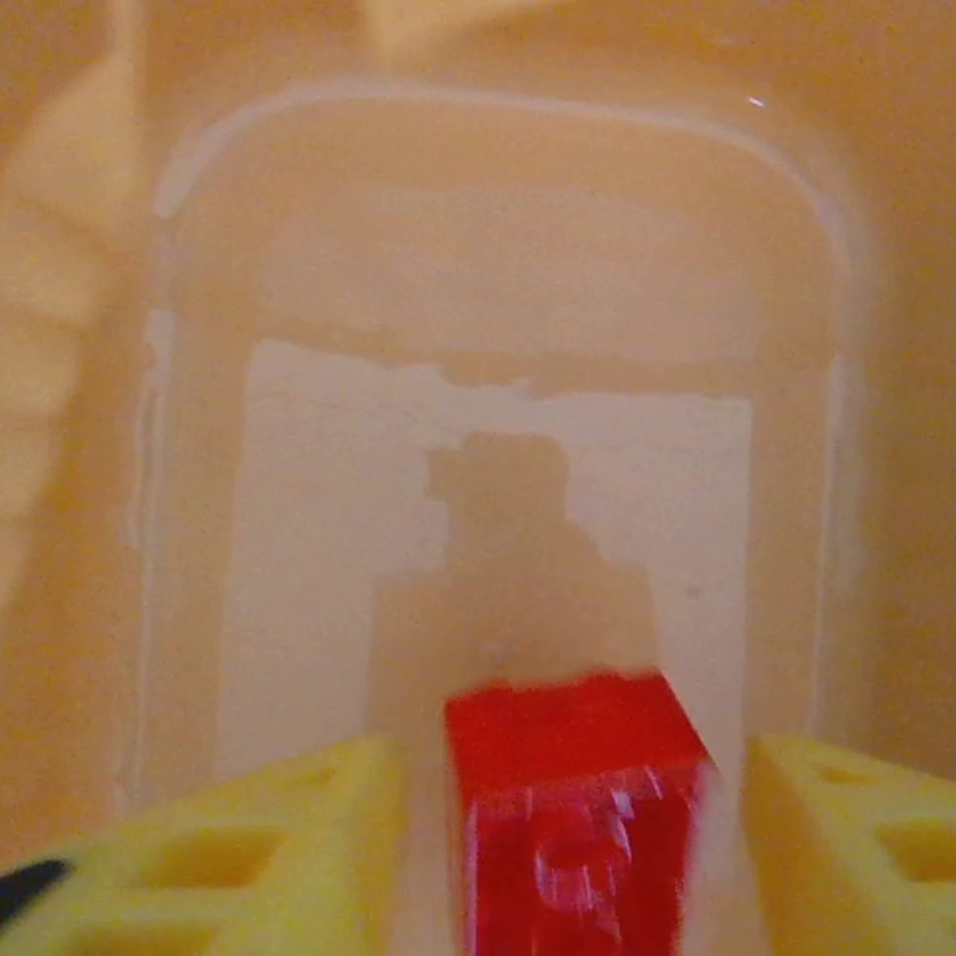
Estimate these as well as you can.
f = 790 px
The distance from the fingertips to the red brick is 1.1 cm.
